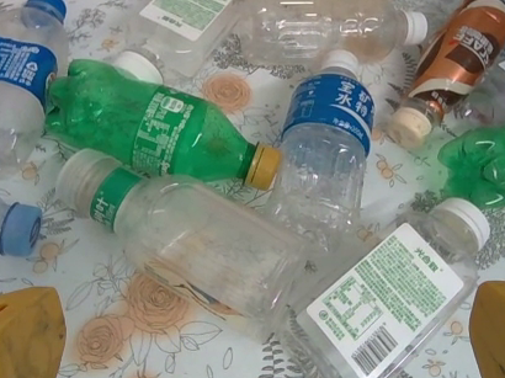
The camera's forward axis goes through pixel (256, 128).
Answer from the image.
hey, could you tell me where the blue label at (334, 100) is compared to the gripper's fingertips? i'd like x, y, z in centimetres, with the camera's axes being x right, y down, z forward.
5.2, -5.4, 24.5
pos of the brown bottle relative to cam, x right, y down, z forward, in centimetres
17.7, -7.0, 40.3
